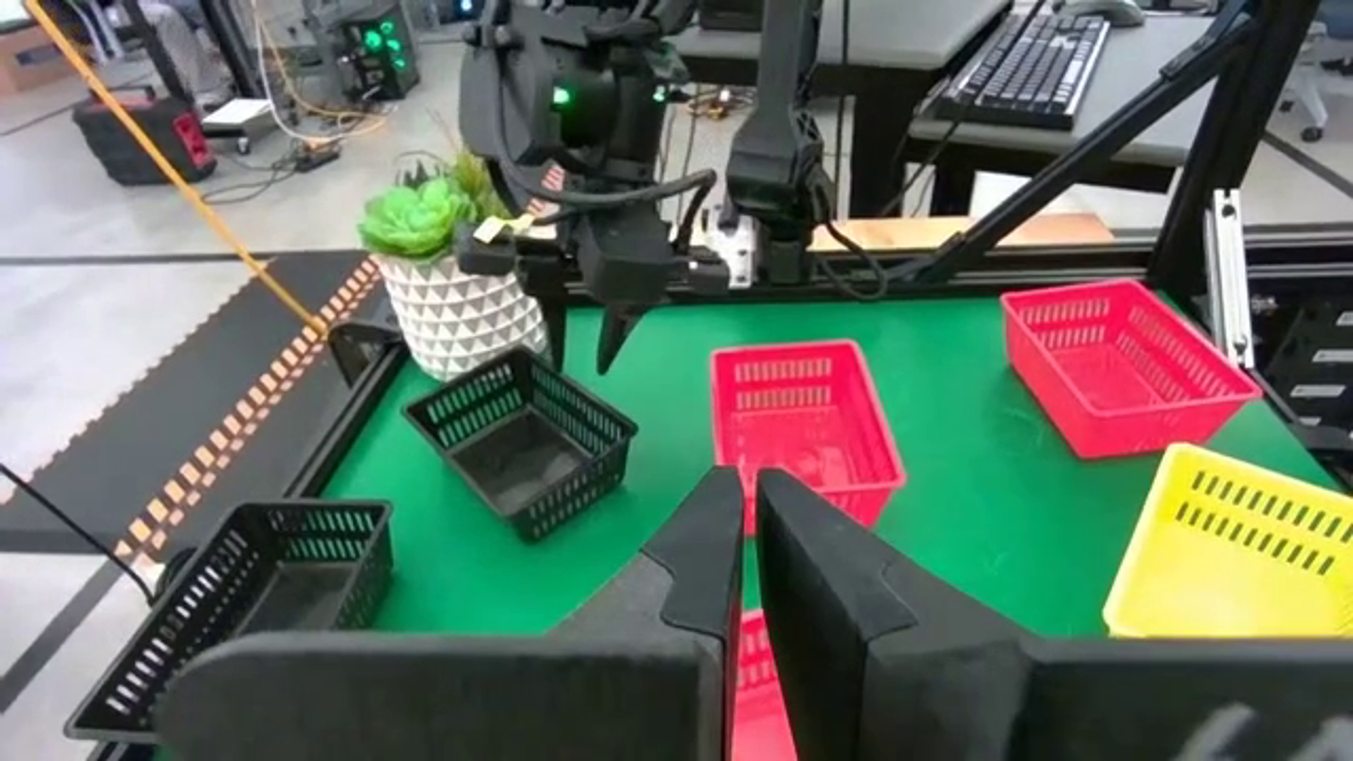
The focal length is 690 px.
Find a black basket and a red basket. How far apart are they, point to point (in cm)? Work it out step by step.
Black basket: at (519, 430), depth ≈ 56.2 cm
Red basket: at (1134, 383), depth ≈ 53.6 cm
Gap across the image ≈ 49.3 cm
Depth gap = 56.2 - 53.6 = 2.6 cm
Straight-line distance = √(gap across the image² + depth gap²) = √(49.3² + 2.6²) = 49.4 cm
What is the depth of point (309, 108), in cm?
434.1
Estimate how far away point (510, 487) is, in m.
0.513
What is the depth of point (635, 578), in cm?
7.0
